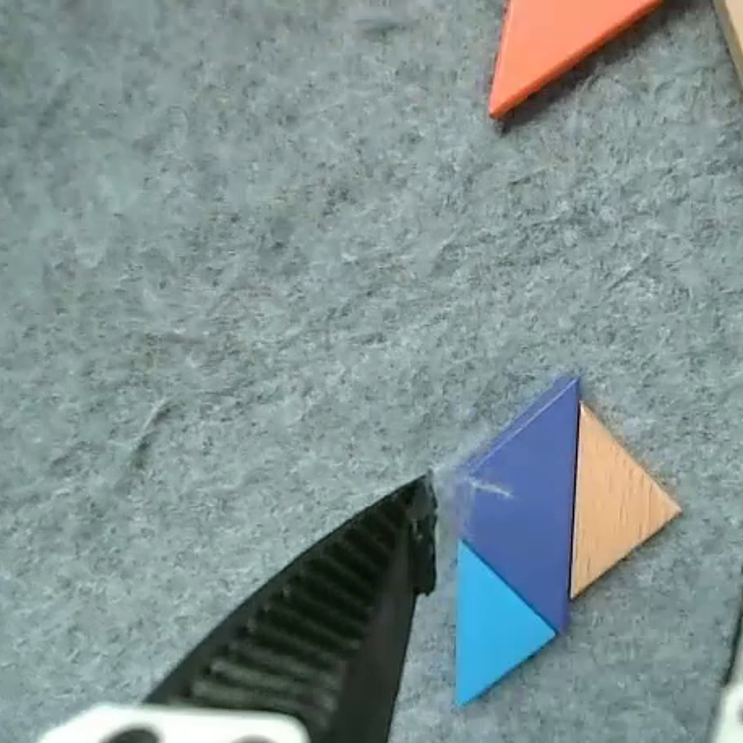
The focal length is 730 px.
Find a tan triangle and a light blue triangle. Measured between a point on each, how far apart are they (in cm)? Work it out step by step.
Tan triangle: pixel (617, 505), depth: about 17.0 cm
Light blue triangle: pixel (493, 625), depth: about 18.0 cm
Gap across the image: about 4.2 cm
Depth gap = 18.0 - 17.0 = 1.0 cm
Distance = sqrt(gap across the image^2 + depth gap^2) = sqrt(4.2^2 + 1.0^2) = 4.3 cm
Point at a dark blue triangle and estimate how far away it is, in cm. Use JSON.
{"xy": [524, 489], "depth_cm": 17.1}
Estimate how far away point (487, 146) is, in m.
0.164
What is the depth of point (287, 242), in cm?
17.2
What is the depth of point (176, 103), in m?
0.168
